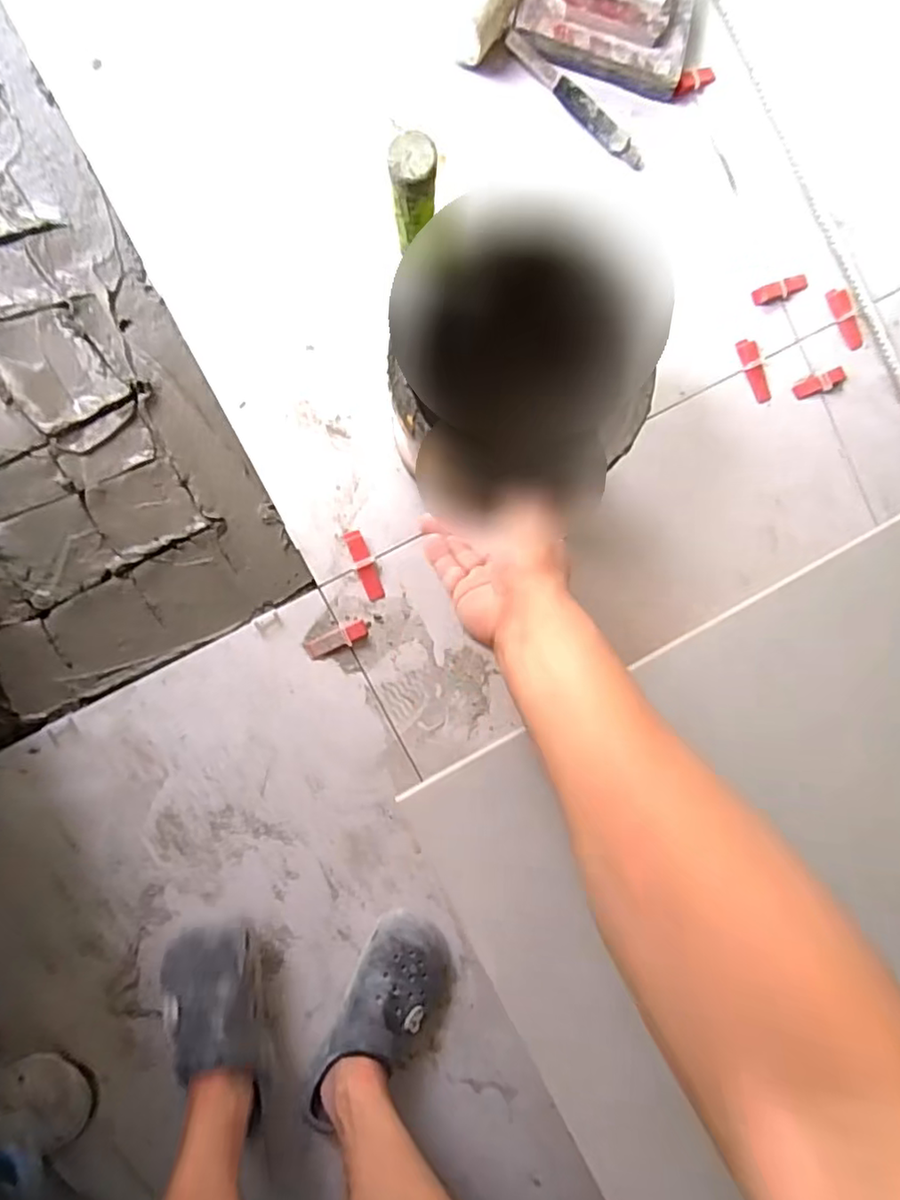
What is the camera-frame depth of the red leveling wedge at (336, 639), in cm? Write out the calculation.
Edge pixels: (307, 654), (369, 624)
Physical size parallel to the image plane ≈ 8.6 cm
Size in pixels = √((369 − 307)² + (654 − 624)²) = 69 px
Focal length ≈ 610 px
Depth = focal length × physical size / size in pixels = 610 × 8.6 / 69 = 76.0 cm
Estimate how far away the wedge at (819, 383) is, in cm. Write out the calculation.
Edge pixels: (792, 391), (846, 377)
Physical size parallel to the image plane ≈ 8.0 cm
Size in pixels = √((846 − 792)² + (391 − 377)²) = 56 px
Depth = focal length × physical size / size in pixels = 610 × 8.0 / 56 = 87.1 cm
